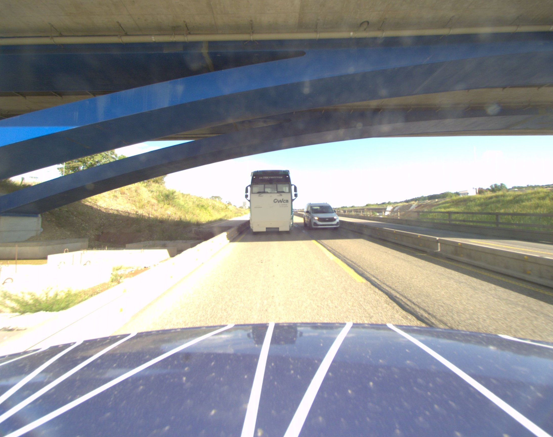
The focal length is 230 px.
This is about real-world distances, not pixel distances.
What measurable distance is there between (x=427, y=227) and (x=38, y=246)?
2439cm

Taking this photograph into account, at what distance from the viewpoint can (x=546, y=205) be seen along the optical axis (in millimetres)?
38947

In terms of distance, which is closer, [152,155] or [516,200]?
[152,155]

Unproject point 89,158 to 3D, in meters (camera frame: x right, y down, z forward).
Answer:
(-7.42, -2.38, 8.85)

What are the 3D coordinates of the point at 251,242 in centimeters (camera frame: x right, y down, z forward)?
(-121, 114, 1104)

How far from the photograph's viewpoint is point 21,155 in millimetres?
7404

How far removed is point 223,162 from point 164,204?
1436 cm

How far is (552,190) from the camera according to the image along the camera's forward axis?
42.1 metres

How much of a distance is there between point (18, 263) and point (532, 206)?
2535 inches

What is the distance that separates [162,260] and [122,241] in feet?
29.7

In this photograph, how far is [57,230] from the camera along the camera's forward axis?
49.6 ft

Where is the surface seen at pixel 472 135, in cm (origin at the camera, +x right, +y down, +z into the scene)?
(1416, -603, 1662)

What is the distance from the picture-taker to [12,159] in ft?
24.5

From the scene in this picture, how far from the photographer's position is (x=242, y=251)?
29.3ft

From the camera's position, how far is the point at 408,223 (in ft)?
68.1

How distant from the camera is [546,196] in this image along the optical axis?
41.6 meters

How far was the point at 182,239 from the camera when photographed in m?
16.7

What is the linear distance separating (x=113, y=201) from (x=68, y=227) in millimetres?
7957

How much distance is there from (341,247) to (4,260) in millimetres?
16280

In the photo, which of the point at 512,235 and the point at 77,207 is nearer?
the point at 512,235

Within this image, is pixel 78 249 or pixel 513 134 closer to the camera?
pixel 78 249

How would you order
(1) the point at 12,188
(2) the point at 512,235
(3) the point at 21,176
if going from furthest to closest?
1. (1) the point at 12,188
2. (2) the point at 512,235
3. (3) the point at 21,176

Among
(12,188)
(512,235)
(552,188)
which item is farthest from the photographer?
(552,188)
